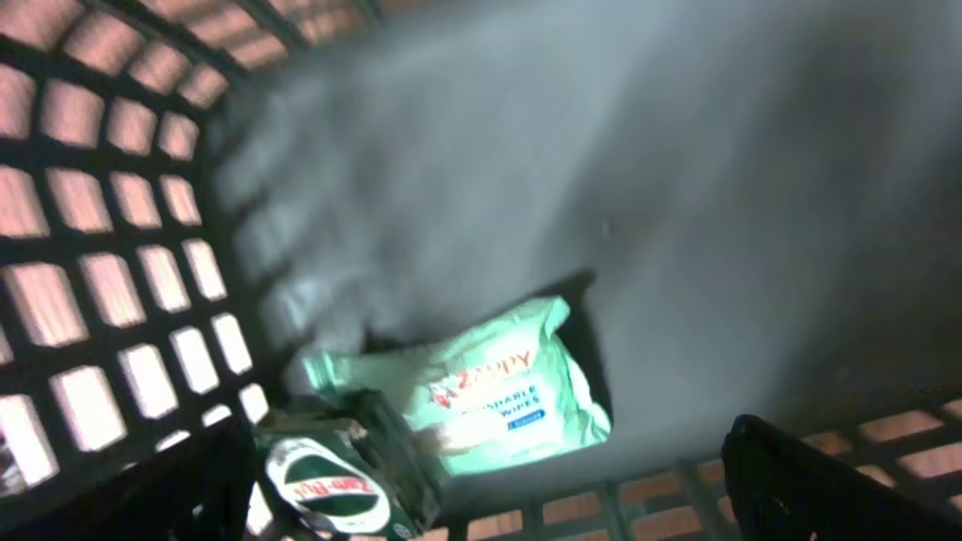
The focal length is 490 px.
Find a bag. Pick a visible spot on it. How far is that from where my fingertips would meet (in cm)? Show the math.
Where the fingertips would meet: at (478, 443), depth ≈ 9.5 cm
Bag: at (486, 389), depth ≈ 20.3 cm
Forward = object depth − fingertip depth = 20.3 − 9.5 = 10.8 cm
Right of the fingertips ≈ 0.2 cm
Down from the fingertips ≈ 1.6 cm
Straight-line distance = √(forward² + right² + down²) = √(10.8² + 0.2² + 1.6²) = 10.9 cm
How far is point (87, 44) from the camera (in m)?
0.16
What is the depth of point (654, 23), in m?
0.21
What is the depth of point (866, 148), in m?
0.21
